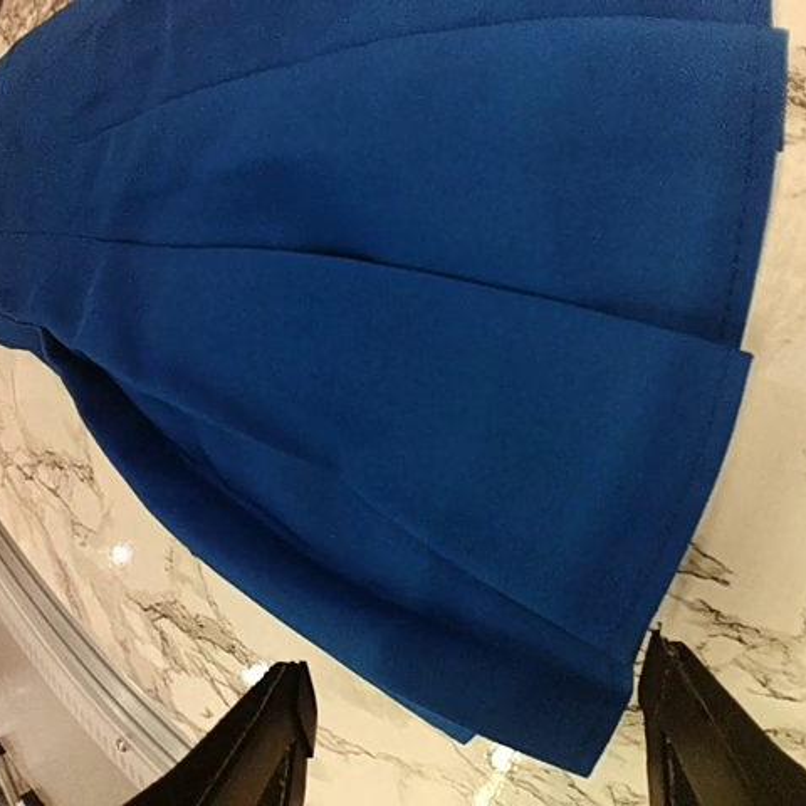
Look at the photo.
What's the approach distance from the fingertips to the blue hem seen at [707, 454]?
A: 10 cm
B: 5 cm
B

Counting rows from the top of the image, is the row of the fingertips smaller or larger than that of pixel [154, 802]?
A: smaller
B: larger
A

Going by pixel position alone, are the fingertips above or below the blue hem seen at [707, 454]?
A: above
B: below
B

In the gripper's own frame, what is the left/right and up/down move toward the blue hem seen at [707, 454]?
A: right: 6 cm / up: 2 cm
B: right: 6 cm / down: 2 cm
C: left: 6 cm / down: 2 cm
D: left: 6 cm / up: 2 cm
A

